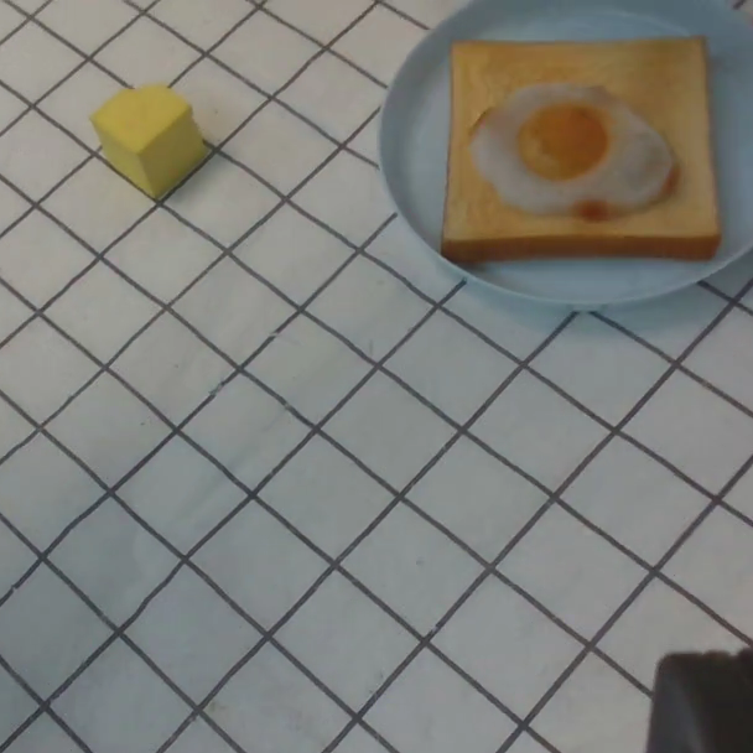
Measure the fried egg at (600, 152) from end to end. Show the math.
True size: about 8.9 cm
Endpoints: (471, 142), (673, 159)
Size in the image = sqrt((673 - 471)^2 + (159 - 142)^2) = 203 px
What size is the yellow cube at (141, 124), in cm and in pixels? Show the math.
True size: about 4.9 cm
Endpoints: (116, 95), (185, 175)
Size in the image = sqrt((185 - 116)^2 + (175 - 95)^2) = 106 px
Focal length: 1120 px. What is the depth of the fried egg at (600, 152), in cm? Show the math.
Depth = focal length * true size / size in the image = 1120 * 8.9 / 203 = 49.1 cm
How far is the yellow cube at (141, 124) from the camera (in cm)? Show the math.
Depth = focal length * true size / size in the image = 1120 * 4.9 / 106 = 51.8 cm
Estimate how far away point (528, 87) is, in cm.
52.4
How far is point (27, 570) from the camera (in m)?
0.490
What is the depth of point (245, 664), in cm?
45.6
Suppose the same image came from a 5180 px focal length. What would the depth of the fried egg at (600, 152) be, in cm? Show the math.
Depth = focal length * true size / size in the image = 5180 * 8.9 / 203 = 227.1 cm
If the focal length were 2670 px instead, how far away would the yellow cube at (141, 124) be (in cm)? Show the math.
Depth = focal length * true size / size in the image = 2670 * 4.9 / 106 = 123.4 cm
